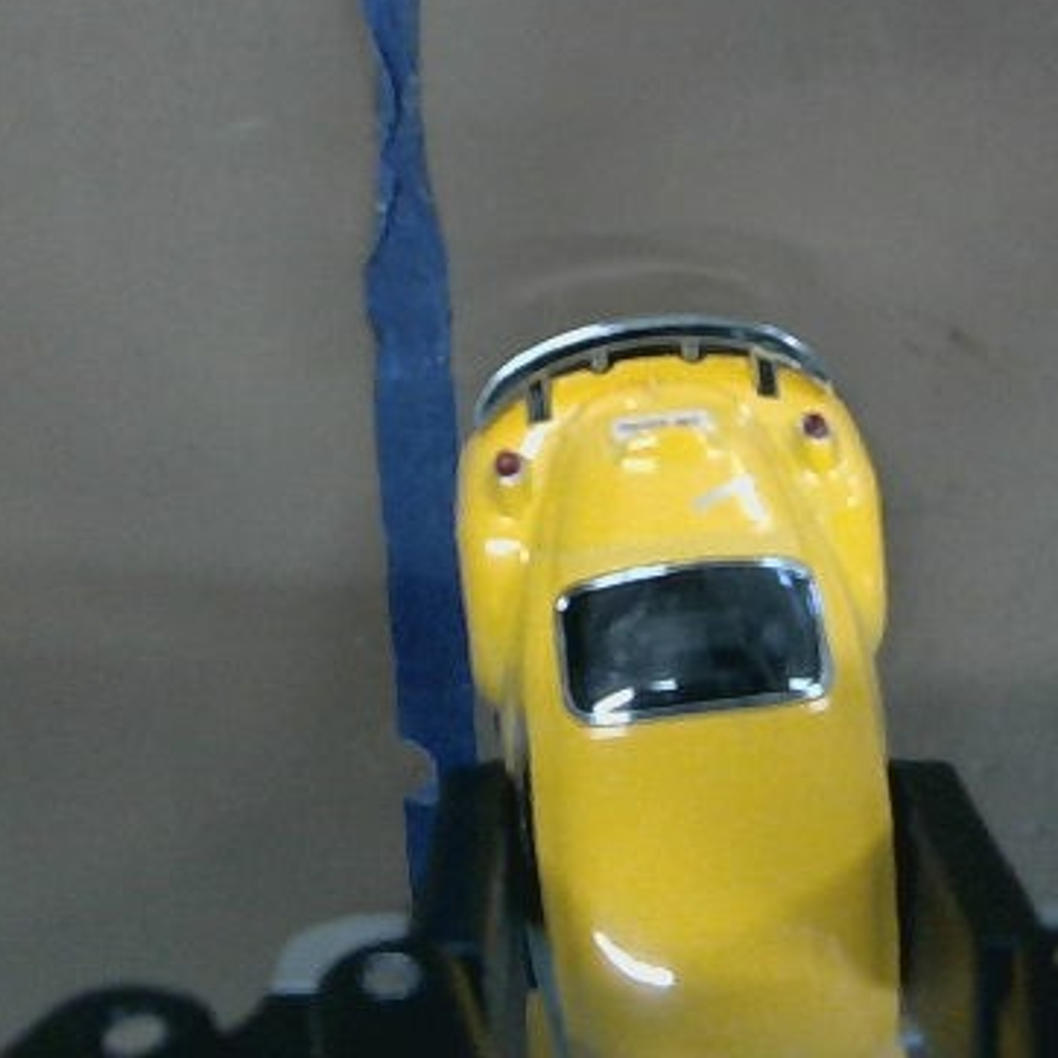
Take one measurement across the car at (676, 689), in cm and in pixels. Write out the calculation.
Real size ~ 4.3 cm
Opposite edges: (483, 697), (878, 682)
Size in pixels = sqrt((878 - 483)**2 + (697 - 682)**2) = 395 px
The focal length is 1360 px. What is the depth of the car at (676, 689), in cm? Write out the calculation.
Distance from the camera = focal length * real size / size in pixels = 1360 * 4.3 / 395 = 14.8 cm
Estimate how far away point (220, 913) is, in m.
0.179
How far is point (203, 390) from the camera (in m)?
0.162
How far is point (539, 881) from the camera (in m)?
0.132
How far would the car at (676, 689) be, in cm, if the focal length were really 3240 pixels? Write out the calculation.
Distance from the camera = focal length * real size / size in pixels = 3240 * 4.3 / 395 = 35.3 cm
